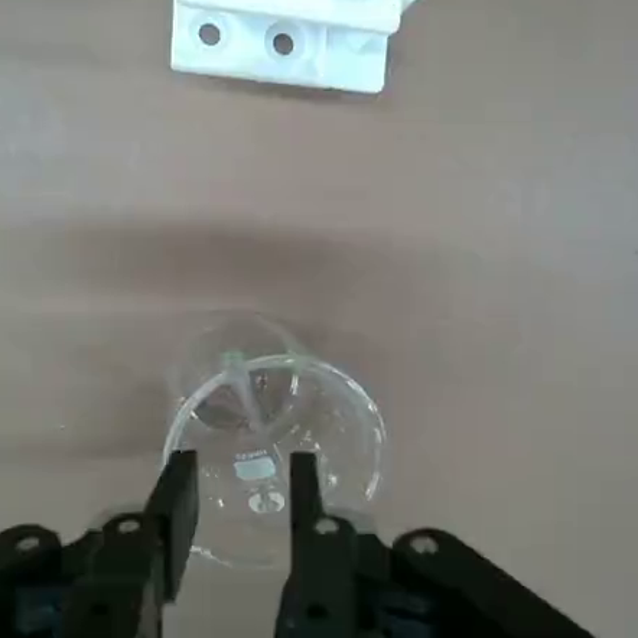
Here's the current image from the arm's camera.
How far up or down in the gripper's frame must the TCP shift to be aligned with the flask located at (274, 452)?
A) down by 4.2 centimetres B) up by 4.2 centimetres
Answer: A
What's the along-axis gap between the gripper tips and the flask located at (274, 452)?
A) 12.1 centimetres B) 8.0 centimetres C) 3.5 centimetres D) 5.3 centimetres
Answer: A
